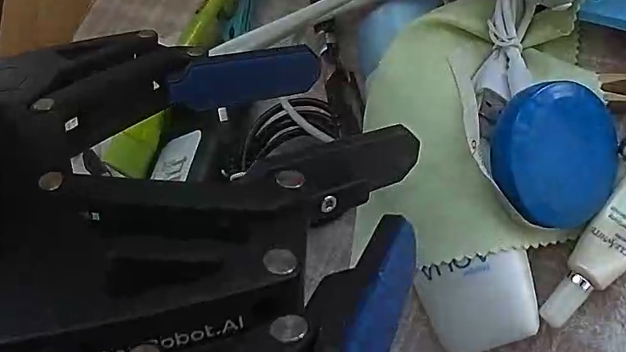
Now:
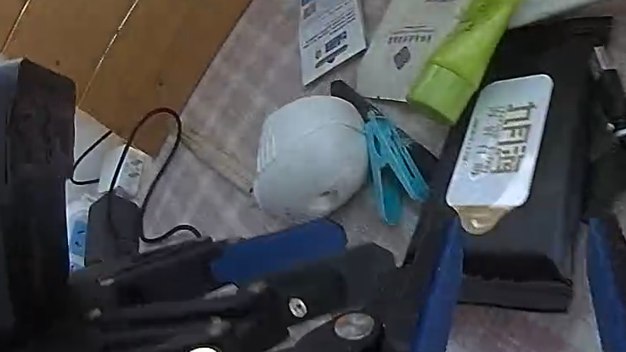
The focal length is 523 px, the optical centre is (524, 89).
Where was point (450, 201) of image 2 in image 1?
hidden
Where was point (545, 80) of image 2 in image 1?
[198, 135]
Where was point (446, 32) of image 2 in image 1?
hidden
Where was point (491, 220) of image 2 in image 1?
hidden
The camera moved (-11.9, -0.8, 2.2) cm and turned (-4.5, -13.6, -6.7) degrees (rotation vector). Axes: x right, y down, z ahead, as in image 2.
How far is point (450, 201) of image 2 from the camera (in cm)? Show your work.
Match in image 1: hidden, so can't triangulate
Depth by eye ≈ 21.9 cm
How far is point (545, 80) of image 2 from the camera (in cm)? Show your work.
Match in image 1: (198, 135)
Lens distortion: too large to triangulate
Depth by eye ≈ 24.0 cm
